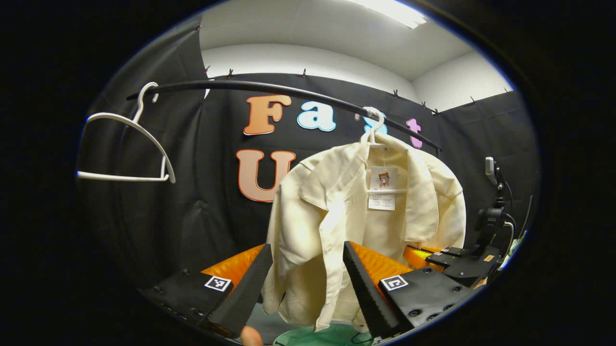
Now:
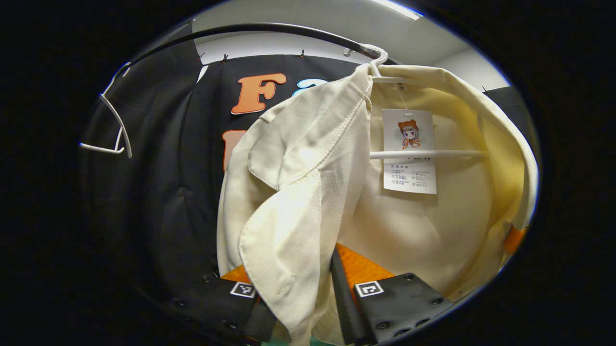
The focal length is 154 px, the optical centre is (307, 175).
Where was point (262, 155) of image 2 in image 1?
[310, 190]
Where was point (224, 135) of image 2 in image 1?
[238, 154]
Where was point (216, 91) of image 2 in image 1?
[225, 108]
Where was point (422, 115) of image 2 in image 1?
[392, 170]
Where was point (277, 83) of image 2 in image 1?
[283, 105]
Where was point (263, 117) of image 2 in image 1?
[303, 164]
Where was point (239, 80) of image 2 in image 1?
[248, 100]
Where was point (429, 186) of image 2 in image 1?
[391, 206]
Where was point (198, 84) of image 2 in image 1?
[206, 100]
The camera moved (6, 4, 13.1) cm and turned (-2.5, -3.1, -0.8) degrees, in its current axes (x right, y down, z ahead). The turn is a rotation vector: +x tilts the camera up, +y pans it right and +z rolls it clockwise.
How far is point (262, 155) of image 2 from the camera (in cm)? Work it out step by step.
Match in image 1: (310, 190)
Lens distortion: small
With the camera's turn undone = (310, 190) rotated by (2.5, 3.1, 0.8) degrees = (318, 183)
Parallax in x = 318 - 262 = 56 px
Pixels from centre = 318 - 307 = 11 px
Depth = (focal length * move right - pixels from centre * move ahead) / parallax = (154 * 6 - 11 * 13.1) / 56 = (924 - 144.1) / 56 = 779.9 / 56 = 13.9 cm
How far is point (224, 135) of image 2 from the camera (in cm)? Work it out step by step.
Match in image 1: (238, 154)
Lens distortion: too large to triangulate
Depth: about 57.7 cm
